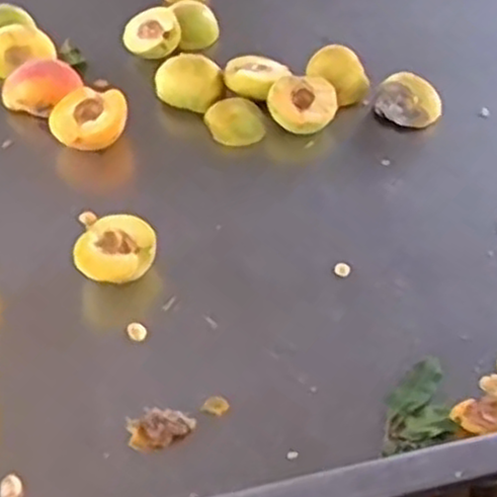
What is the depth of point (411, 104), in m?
0.728
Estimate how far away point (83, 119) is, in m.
0.666
